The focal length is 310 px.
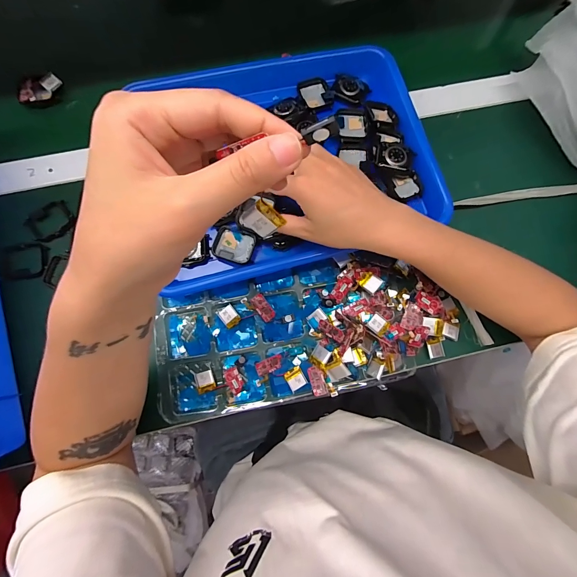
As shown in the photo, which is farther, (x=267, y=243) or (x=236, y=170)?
(x=267, y=243)

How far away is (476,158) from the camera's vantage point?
1.404ft

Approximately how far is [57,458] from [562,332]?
0.41 meters

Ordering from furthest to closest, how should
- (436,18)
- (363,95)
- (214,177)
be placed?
(436,18)
(363,95)
(214,177)

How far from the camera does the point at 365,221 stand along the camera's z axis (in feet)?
0.87

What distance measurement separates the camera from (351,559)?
201mm

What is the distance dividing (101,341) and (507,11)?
41.32 inches

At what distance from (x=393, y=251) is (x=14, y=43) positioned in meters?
1.10

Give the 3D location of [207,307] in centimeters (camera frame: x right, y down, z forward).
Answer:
(-8.6, 2.0, 33.9)

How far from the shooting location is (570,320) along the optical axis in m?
0.26

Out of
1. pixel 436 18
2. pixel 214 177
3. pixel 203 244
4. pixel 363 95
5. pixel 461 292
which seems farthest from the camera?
pixel 436 18

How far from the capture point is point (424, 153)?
33.6cm

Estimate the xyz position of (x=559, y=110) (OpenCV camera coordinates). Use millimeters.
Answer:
(305, -201, 338)

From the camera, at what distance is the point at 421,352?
1.106ft

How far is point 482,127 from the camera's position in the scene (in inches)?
15.96

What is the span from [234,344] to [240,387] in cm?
4.4

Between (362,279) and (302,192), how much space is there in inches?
4.44

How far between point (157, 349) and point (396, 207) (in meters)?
0.27

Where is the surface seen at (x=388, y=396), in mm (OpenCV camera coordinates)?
(137, 148, 431)

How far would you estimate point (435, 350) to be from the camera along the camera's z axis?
33.4cm

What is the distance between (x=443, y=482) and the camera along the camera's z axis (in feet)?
0.79

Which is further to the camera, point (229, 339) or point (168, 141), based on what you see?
point (229, 339)

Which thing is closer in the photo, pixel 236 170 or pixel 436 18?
pixel 236 170
